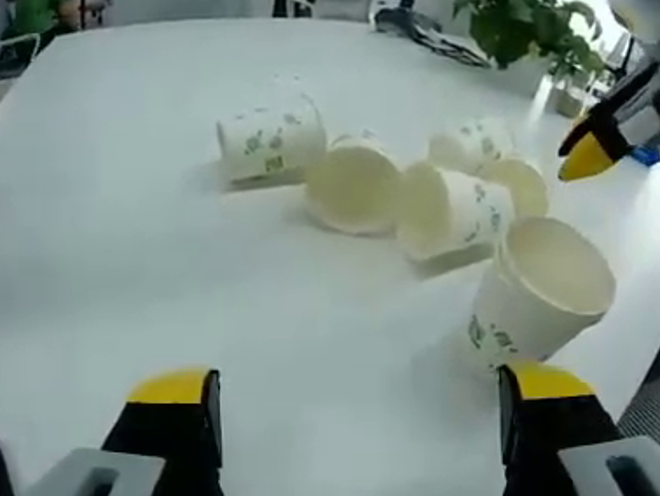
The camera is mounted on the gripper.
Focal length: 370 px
Of the table at 88,219 and the spot at pixel 659,175, the one nearer the lens is the table at 88,219.
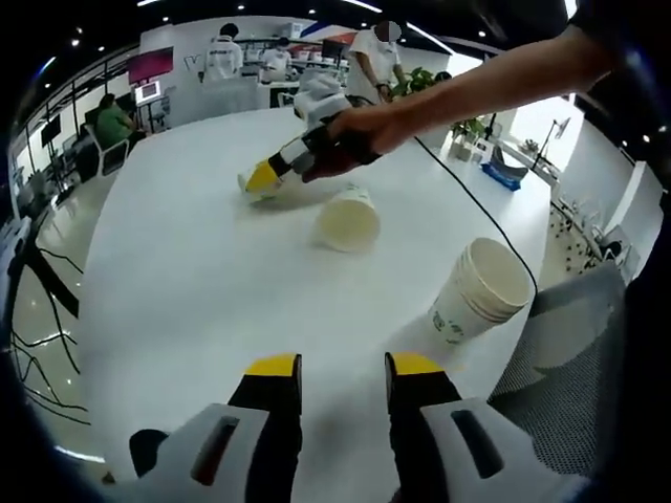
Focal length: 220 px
Of the spot at pixel 375,61 and the spot at pixel 474,223, the one nearer the lens is the spot at pixel 474,223.
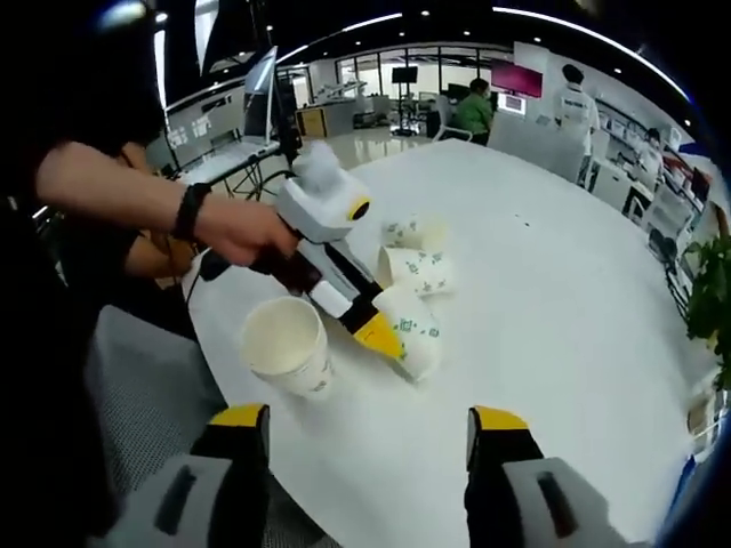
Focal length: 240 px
Of the spot at pixel 184,164 and the spot at pixel 380,356, the one nearer the lens is the spot at pixel 380,356.
